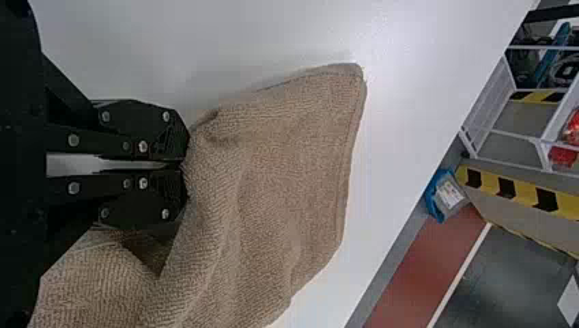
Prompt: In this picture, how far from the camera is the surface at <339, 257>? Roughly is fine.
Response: 13 inches

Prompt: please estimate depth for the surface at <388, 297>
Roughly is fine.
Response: 76 inches

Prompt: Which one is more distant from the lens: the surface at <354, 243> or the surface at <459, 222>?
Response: the surface at <459, 222>

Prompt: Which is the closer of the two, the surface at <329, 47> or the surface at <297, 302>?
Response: the surface at <329, 47>

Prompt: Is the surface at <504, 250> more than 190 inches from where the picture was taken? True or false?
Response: false

